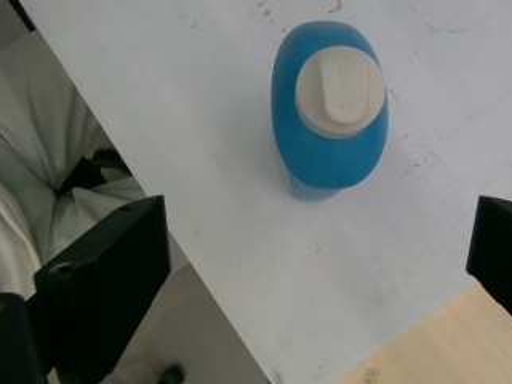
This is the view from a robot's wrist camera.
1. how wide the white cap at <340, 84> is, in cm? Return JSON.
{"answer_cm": 3.1}
